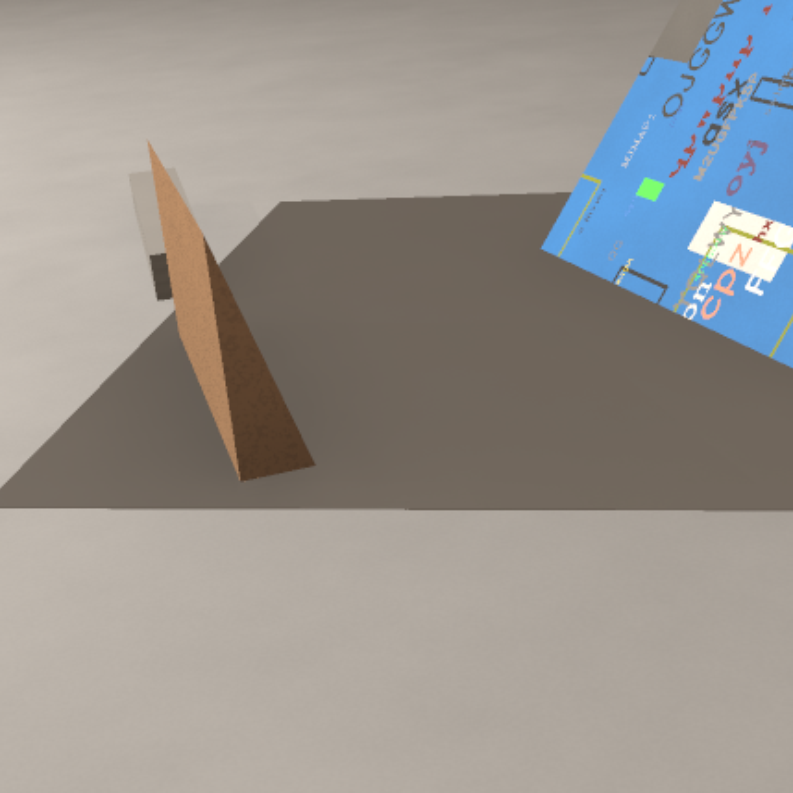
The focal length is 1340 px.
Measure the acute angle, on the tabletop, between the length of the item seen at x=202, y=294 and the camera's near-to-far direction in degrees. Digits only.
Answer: 14
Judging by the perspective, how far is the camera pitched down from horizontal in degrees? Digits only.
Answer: 23
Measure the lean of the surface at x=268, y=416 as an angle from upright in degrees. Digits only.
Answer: 0
